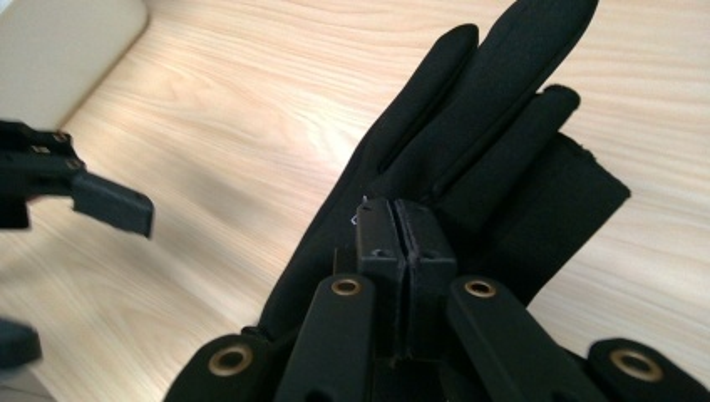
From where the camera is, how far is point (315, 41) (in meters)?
0.316

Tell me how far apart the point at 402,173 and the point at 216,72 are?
0.284 m

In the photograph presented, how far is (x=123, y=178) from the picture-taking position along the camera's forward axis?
318mm

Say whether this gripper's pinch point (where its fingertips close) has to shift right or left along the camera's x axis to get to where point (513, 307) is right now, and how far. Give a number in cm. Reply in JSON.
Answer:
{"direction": "right", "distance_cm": 2.0}

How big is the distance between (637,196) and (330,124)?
0.649ft

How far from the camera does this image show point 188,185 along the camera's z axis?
0.964 ft

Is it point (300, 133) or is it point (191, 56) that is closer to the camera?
point (300, 133)

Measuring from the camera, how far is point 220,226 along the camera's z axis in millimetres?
269

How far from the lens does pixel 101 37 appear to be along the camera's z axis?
0.362 metres

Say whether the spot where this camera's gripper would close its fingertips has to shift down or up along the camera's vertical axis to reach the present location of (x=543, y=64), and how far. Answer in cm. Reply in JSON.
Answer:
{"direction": "up", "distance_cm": 4.3}

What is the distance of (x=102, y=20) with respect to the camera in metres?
0.357

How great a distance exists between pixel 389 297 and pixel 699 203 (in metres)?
0.204

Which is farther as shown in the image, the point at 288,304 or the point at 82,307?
the point at 82,307

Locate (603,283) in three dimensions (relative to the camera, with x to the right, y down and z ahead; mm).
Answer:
(129, 42, 186)

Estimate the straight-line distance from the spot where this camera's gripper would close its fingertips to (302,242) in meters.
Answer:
0.134

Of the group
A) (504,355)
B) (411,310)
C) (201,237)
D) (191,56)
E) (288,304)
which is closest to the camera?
(504,355)

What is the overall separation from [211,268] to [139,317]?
0.208 ft

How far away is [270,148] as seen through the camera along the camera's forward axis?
11.20 inches

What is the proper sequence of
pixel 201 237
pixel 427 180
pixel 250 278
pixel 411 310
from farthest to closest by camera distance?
pixel 201 237
pixel 250 278
pixel 427 180
pixel 411 310

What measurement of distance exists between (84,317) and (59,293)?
0.126 ft

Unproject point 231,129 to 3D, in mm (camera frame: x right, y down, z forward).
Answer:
(-102, -61, 304)

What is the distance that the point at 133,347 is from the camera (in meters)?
0.250

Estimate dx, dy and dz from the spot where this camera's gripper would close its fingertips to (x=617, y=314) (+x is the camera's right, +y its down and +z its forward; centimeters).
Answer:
(12.2, 4.7, 6.7)

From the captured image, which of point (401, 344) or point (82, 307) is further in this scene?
point (82, 307)

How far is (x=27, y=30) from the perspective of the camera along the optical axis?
1.019 feet

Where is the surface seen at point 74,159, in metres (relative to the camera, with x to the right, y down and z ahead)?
(-0.145, -0.022, 0.187)

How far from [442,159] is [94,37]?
40.7 centimetres
